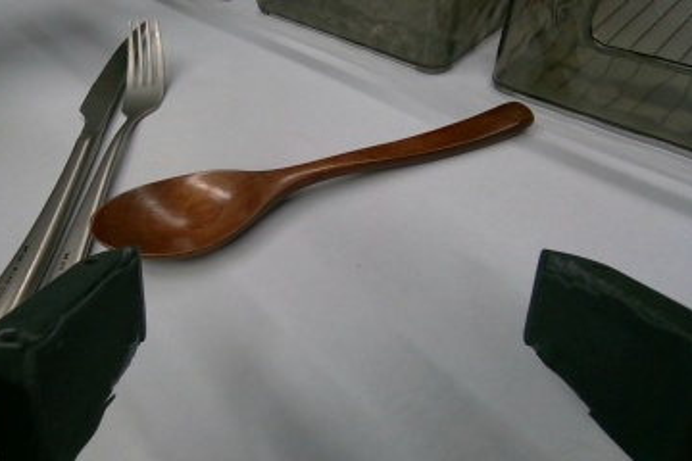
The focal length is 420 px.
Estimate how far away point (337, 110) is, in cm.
20.1
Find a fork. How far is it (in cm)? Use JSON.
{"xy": [143, 97], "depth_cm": 23.3}
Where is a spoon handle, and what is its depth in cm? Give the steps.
Pixel: (500, 121)
Edges: (284, 186), (531, 114)
Span in pixels = sqrt((531 - 284)^2 + (186 - 114)^2) = 257 px
True span ≈ 10.6 cm
Depth = focal length * true span / span in pixels = 420 * 10.6 / 257 = 17.3 cm
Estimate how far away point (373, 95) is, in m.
0.204
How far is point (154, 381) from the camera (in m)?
0.132
